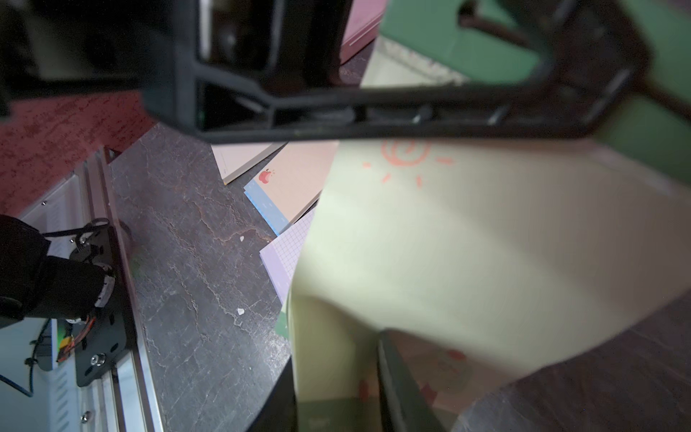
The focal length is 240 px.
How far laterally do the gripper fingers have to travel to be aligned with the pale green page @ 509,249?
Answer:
right by 4.4 centimeters
